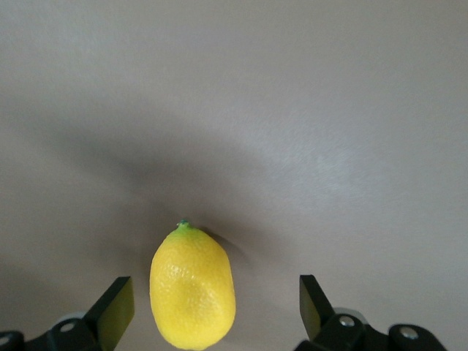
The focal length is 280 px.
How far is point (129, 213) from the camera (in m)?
0.23
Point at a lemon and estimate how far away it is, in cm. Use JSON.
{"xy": [191, 289], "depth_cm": 18.2}
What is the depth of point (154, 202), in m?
0.23
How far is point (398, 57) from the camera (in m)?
0.22
